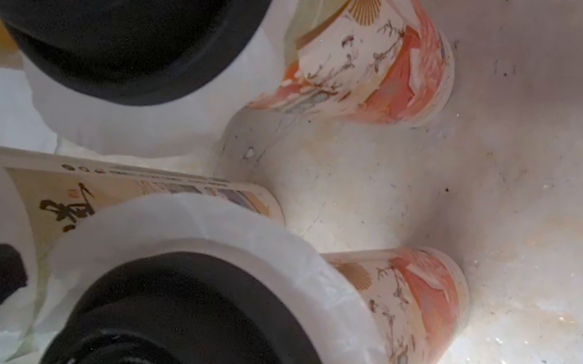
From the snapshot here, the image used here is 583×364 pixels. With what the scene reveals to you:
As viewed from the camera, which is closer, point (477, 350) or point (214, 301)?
point (214, 301)

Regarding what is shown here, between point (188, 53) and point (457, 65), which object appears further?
point (457, 65)

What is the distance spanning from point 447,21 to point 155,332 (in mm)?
228

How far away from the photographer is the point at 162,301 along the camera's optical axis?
0.406ft

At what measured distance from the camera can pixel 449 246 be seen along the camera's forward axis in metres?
0.267

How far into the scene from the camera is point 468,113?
26.2 cm

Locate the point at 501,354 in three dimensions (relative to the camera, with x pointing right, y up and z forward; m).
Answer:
(0.118, -0.092, 0.245)

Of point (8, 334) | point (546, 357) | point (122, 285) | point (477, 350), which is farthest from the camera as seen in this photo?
point (477, 350)

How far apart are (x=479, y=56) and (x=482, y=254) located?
0.345 ft

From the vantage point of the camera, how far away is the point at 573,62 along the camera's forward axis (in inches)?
8.96

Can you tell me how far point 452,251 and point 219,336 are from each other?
186 mm

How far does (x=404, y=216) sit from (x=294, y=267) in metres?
0.179

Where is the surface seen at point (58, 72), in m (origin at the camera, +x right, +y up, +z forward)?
(-0.055, 0.024, 0.149)

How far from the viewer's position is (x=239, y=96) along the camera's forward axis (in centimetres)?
14.4

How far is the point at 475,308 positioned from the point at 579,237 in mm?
71

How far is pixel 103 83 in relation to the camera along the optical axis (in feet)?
0.475

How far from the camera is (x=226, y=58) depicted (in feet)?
0.435

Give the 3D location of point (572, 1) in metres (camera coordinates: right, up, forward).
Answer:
(0.146, 0.091, 0.230)

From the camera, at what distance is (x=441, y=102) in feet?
0.873

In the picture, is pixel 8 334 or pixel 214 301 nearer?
pixel 214 301

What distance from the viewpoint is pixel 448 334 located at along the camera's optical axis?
0.708ft

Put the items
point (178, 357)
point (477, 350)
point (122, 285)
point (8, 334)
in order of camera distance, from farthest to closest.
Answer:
point (477, 350) > point (8, 334) > point (122, 285) > point (178, 357)

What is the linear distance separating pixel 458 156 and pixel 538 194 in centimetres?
5.1
